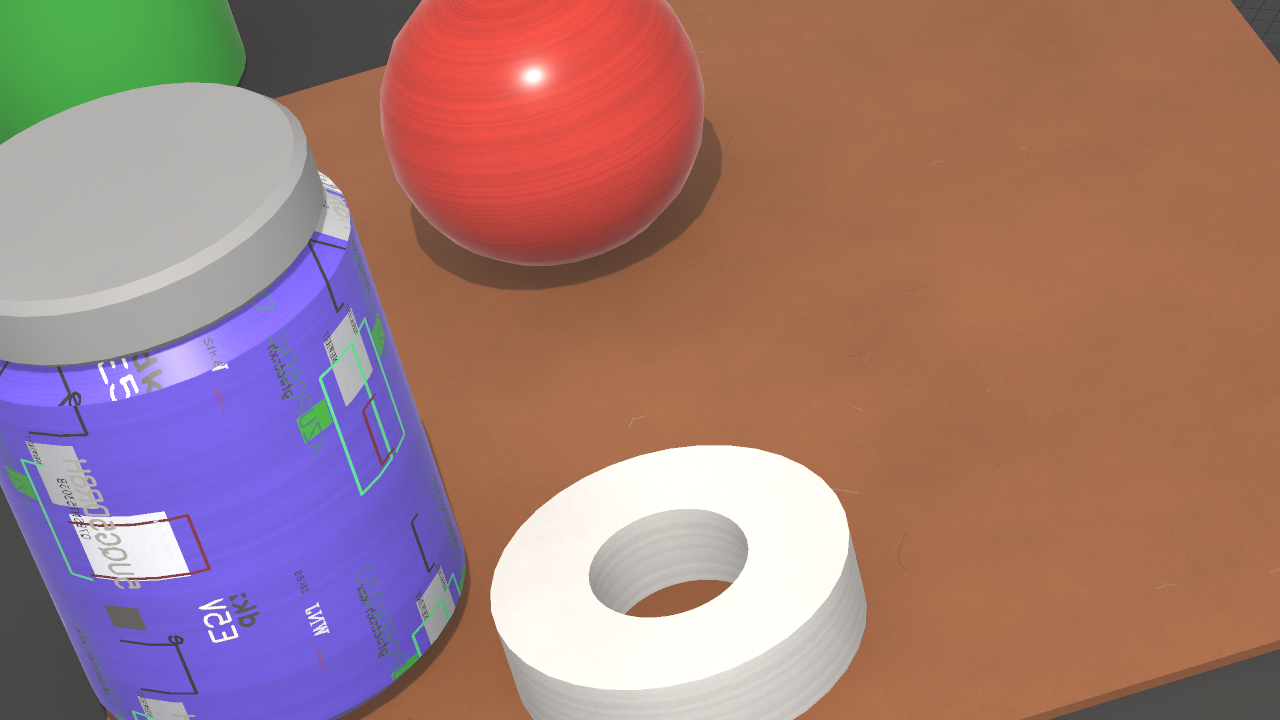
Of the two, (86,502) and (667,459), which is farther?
(667,459)

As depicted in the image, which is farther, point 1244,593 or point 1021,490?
point 1021,490

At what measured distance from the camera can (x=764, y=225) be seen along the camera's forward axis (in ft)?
2.33

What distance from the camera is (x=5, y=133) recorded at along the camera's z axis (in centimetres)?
81.0

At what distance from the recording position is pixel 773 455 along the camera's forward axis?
0.61 m

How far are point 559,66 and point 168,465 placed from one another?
0.16 metres

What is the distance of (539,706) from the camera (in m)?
0.58

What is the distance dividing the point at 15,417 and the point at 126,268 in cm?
3.8

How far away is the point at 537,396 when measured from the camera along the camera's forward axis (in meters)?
0.68

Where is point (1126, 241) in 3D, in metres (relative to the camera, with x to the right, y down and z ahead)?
(0.109, -0.026, 0.673)

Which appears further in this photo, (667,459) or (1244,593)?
(667,459)

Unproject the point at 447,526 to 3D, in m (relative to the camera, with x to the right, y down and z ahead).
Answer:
(-0.039, 0.034, 0.613)

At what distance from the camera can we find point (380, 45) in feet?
2.72

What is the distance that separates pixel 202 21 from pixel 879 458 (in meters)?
0.27

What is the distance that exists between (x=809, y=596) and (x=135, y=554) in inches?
5.02

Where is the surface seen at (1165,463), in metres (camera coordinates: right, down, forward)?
(0.106, 0.021, 0.609)

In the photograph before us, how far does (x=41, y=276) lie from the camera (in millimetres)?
546

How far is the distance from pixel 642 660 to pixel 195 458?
9.2 cm

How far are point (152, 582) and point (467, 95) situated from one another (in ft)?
0.50

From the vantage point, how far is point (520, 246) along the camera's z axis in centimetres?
69.0

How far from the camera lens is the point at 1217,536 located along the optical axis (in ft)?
1.93
